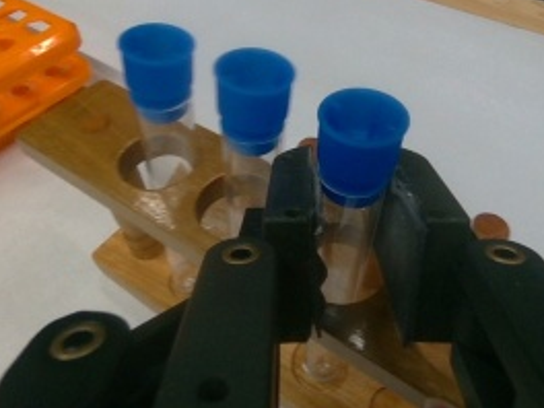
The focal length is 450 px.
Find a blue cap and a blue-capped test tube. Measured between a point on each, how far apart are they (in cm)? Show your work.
Blue cap: pixel (361, 116), depth ≈ 7.5 cm
Blue-capped test tube: pixel (252, 71), depth ≈ 9.2 cm
Gap in the image plane ≈ 2.3 cm
Depth gap = 9.2 - 7.5 = 1.7 cm
Straight-line distance = √(gap in the image plane² + depth gap²) = √(2.3² + 1.7²) = 2.9 cm
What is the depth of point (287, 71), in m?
0.09
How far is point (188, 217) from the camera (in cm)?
11.3
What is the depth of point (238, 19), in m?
0.34
